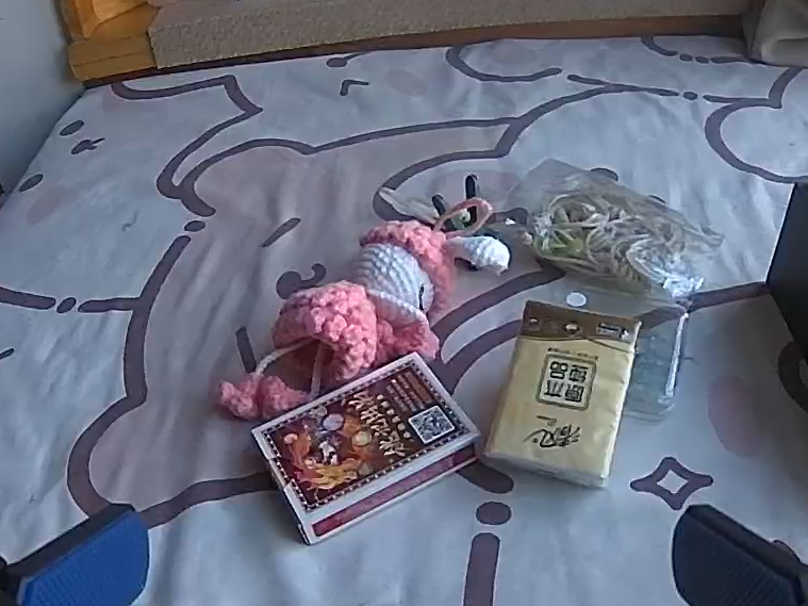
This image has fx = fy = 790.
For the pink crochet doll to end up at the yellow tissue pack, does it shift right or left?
right

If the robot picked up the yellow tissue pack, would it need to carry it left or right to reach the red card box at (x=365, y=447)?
left

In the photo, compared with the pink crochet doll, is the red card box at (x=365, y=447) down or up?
down

